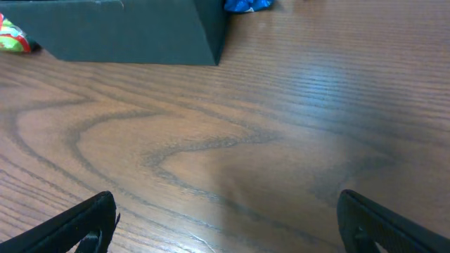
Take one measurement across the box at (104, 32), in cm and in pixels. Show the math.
Real size ≈ 21.2 cm
Edge pixels: (25, 32), (225, 32)
Size in the image = 225 − 25 = 200 px
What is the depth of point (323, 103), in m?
0.191
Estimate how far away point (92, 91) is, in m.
0.246
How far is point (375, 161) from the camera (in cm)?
16.4
